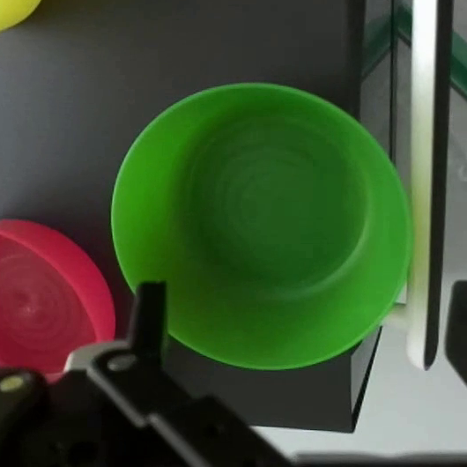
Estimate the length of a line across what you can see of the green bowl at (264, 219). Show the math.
Actual size: about 11.9 cm
Edge pixels: (170, 107), (354, 345)
Size in pixels = sqrt((354 - 170)^2 + (345 - 107)^2) = 301 px
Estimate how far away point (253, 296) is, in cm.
31.2
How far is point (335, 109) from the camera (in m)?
0.228
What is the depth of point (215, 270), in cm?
31.4
